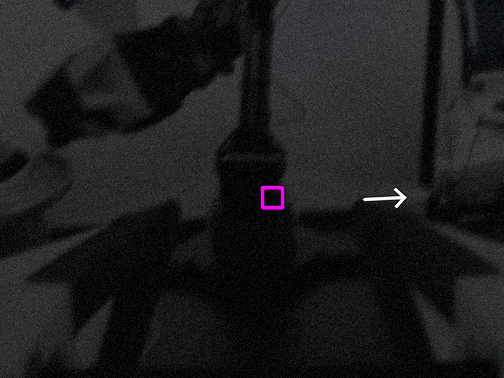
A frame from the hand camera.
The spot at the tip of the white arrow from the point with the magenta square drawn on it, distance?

207 millimetres

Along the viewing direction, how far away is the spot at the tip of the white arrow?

751 millimetres

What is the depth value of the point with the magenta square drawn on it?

687 millimetres

